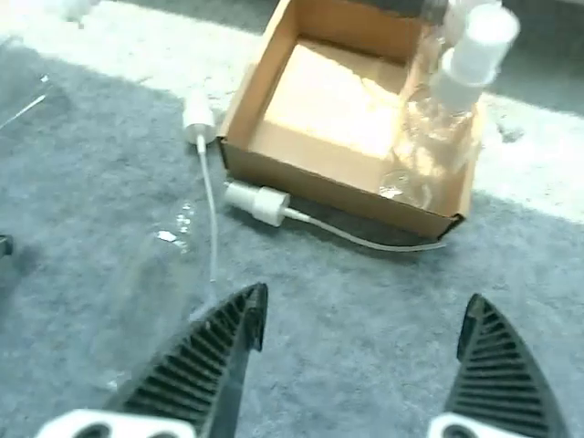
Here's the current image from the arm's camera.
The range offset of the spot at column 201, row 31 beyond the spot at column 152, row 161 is 2 in.
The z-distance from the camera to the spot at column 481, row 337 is 4 in.
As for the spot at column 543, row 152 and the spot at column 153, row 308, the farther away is the spot at column 543, row 152.
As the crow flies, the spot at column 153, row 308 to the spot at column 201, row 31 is 9 in.
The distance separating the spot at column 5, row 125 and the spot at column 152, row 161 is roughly 4 in.
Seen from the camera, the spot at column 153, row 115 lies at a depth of 11 in.
